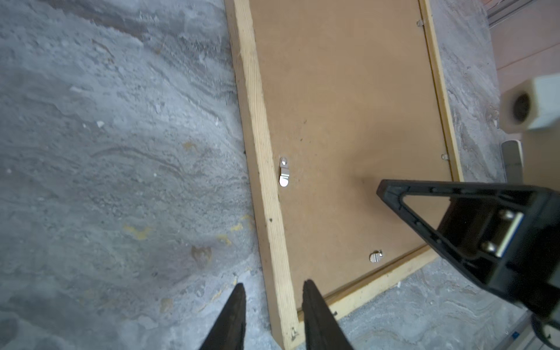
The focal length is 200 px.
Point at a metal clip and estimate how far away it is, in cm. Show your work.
Location: (284, 171)
Opposite edges: (284, 186), (285, 157)
Size in pixels = √((285 − 284)² + (186 − 157)²) = 29 px
Physical size ≈ 2.3 cm
Depth = focal length × physical size ÷ size in pixels = 200 × 2.3 ÷ 29 = 15.9 cm
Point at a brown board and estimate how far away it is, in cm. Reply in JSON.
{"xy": [345, 107], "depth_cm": 20.9}
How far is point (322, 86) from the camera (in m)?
0.197
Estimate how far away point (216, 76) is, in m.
0.159
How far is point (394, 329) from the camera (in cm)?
22.2
